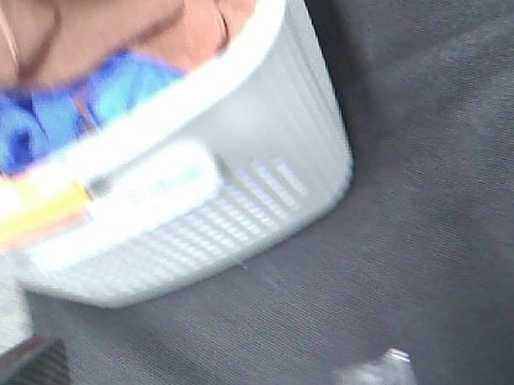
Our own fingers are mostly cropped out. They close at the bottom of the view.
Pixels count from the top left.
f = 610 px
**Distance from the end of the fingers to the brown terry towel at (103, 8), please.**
Approximately 394 mm

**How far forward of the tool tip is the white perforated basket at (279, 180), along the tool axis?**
Approximately 240 mm

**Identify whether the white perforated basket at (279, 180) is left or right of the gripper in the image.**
Left

